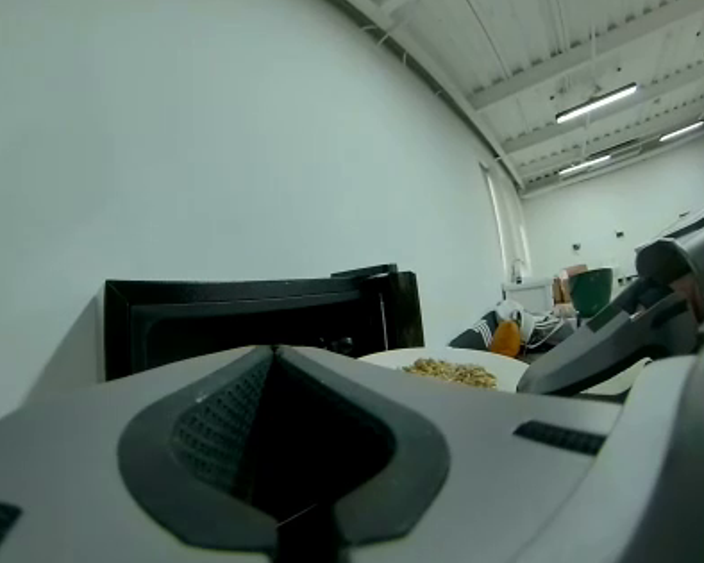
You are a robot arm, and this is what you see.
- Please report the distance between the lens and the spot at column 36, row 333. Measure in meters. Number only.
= 0.302
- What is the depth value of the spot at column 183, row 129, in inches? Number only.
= 22.1
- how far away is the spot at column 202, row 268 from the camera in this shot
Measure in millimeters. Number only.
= 605
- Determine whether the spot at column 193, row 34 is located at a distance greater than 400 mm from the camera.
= Yes.
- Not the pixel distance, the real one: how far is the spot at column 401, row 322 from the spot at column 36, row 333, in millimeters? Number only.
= 673
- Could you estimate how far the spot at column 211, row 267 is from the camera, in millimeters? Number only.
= 624
